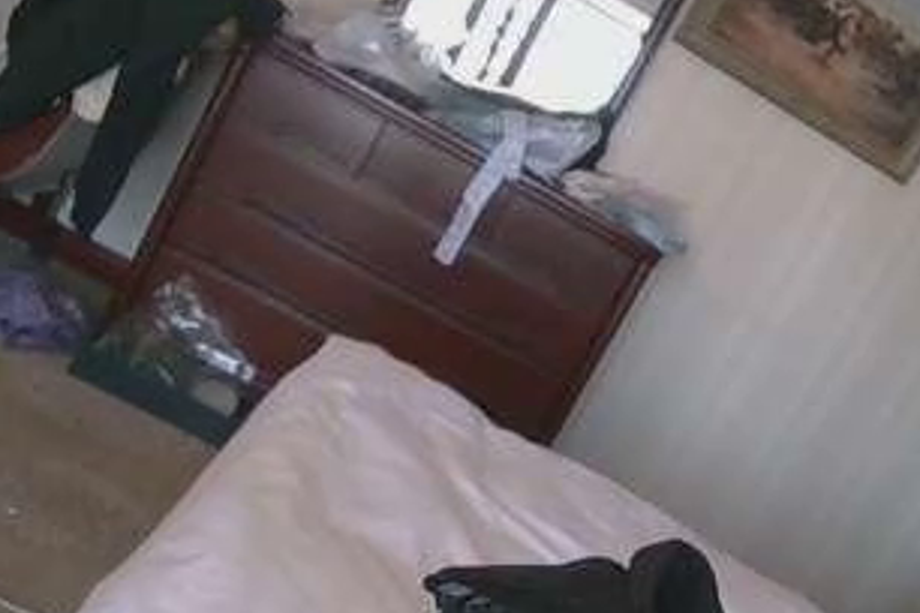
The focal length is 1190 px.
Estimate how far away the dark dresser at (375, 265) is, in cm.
298.7
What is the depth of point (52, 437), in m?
2.334
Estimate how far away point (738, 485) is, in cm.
371.1
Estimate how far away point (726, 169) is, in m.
3.481
